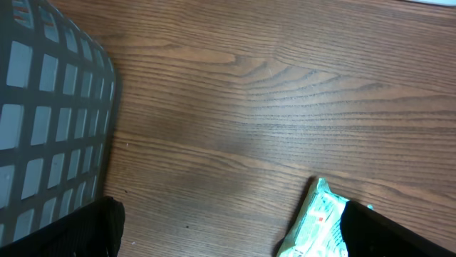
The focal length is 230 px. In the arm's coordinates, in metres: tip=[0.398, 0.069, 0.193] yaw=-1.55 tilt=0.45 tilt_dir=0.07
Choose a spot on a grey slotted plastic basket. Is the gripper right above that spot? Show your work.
Grey slotted plastic basket: pixel (60, 82)
Going straight down, the gripper lands at: (231, 155)
Error right in the image ~ -0.122 m
Error up in the image ~ 0.067 m
Image right, in the arm's axes = (cos(yaw), sin(yaw)) = (cos(-1.55), sin(-1.55)) = (0.021, -1.000)
Image up, in the arm's axes = (-sin(yaw), cos(yaw)) = (1.000, 0.021)
Move = error right * image right + error up * image up = -0.122 * (0.021, -1.000) + 0.067 * (1.000, 0.021) = (0.064, 0.123) m
Goal = tip + move = (0.398, 0.069) + (0.064, 0.123) = (0.462, 0.192) m
Length of the move = sqrt(0.064**2 + 0.123**2) = 0.139 m
Lined up (within 0.02 m)? 0.139 >= 0.02, so no
